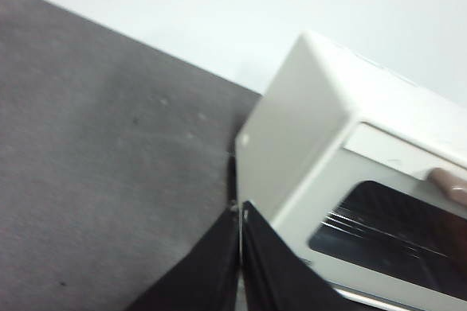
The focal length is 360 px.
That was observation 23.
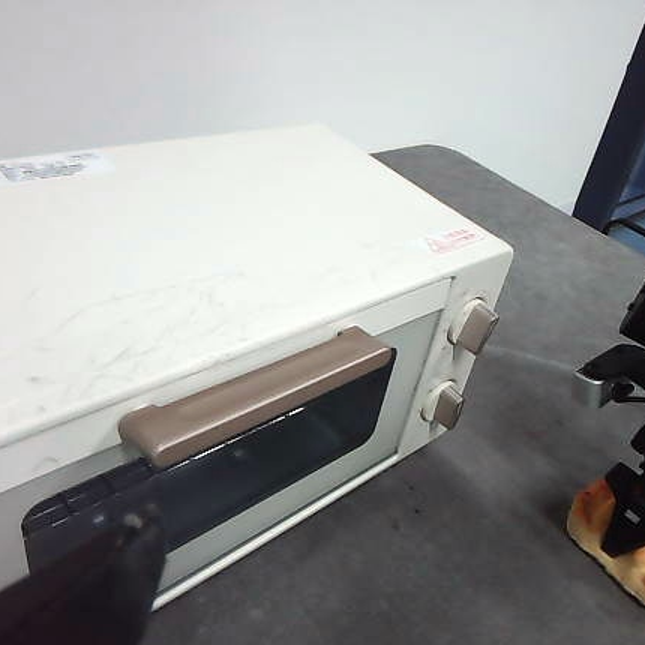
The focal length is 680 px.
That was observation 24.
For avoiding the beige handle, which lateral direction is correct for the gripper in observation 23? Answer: left
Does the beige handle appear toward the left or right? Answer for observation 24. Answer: left
